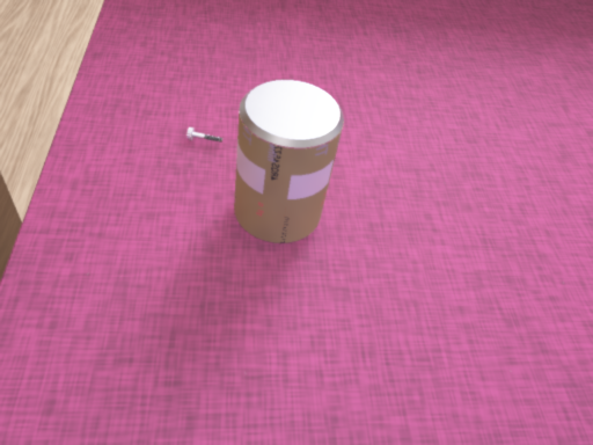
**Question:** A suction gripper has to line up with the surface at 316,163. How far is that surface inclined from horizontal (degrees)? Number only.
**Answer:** 90

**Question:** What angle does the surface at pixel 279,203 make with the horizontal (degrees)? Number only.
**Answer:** 90

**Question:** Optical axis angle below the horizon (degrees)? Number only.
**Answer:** 49

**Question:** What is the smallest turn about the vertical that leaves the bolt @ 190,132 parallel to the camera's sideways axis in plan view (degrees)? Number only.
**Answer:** 8

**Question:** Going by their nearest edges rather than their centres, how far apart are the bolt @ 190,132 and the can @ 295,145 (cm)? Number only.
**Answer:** 5.8

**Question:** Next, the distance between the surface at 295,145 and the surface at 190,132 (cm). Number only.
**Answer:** 17.5

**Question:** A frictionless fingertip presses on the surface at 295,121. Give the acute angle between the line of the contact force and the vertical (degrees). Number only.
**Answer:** 0

